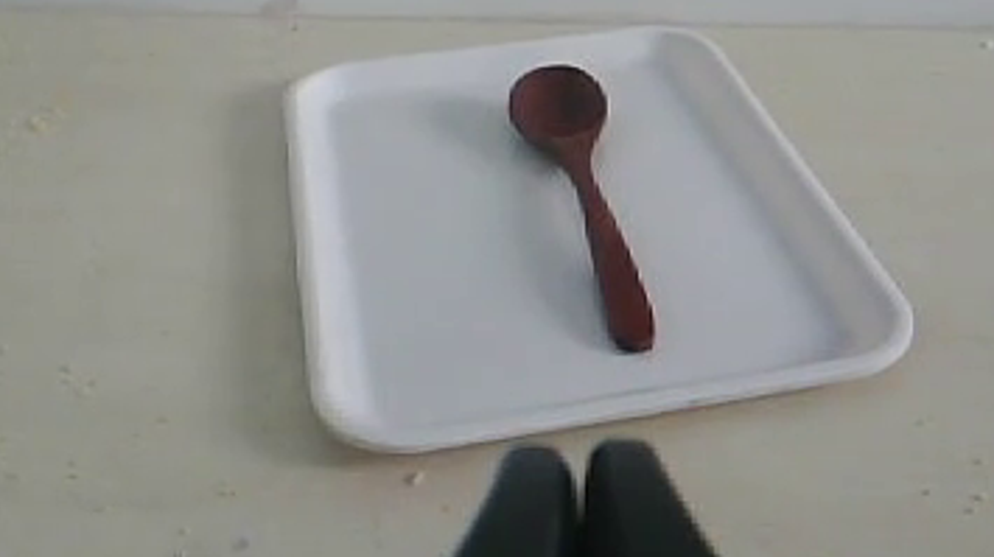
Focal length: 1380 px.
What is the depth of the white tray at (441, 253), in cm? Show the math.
Physical size ≈ 19.7 cm
Edges: (300, 268), (827, 196)
Apparent size = sqrt((827 - 300)^2 + (268 - 196)^2) = 532 px
Distance from the camera = focal length * physical size / apparent size = 1380 * 19.7 / 532 = 51.1 cm
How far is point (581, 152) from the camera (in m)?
0.549
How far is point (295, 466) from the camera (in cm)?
41.4
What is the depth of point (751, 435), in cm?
42.1
